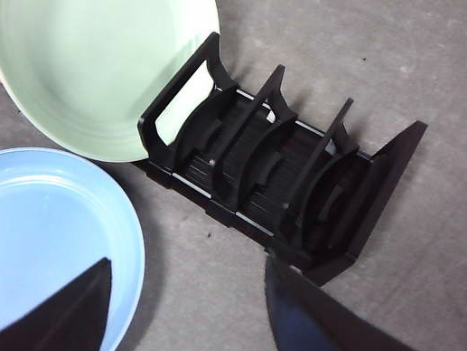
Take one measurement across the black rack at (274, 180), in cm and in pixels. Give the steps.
True size ≈ 17.0 cm
Edges: (162, 91), (381, 209)
Size in pixels = √((381 - 162)² + (209 - 91)²) = 249 px
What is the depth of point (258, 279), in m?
0.319
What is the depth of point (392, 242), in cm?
32.9
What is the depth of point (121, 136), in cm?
33.3
